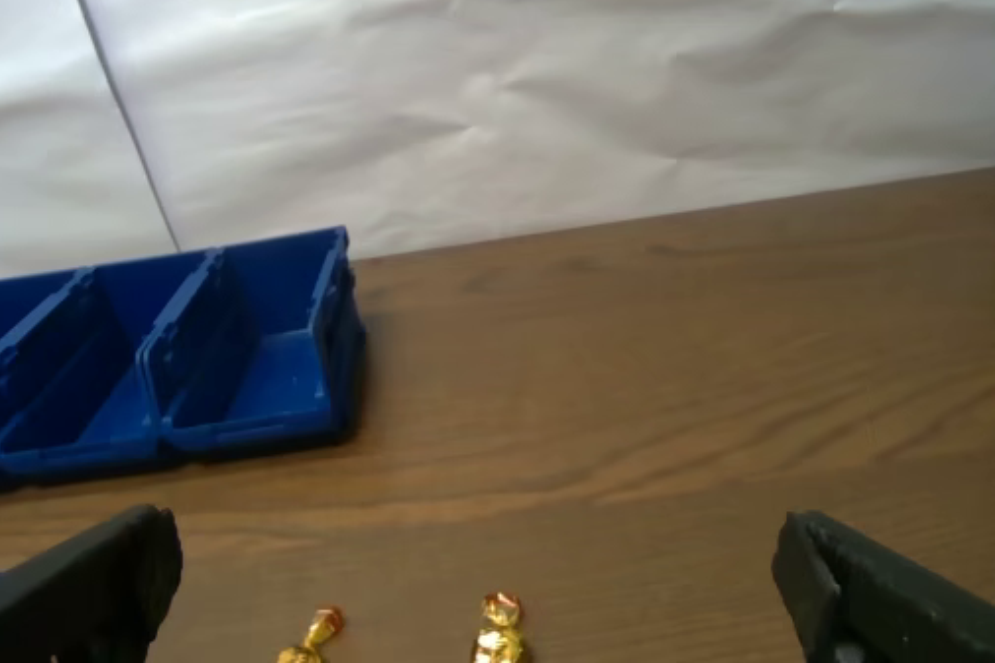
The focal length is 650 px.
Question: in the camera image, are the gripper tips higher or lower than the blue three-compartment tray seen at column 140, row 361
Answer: lower

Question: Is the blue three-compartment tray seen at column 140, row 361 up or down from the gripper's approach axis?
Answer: down

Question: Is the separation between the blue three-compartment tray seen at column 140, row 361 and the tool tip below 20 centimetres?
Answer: nope

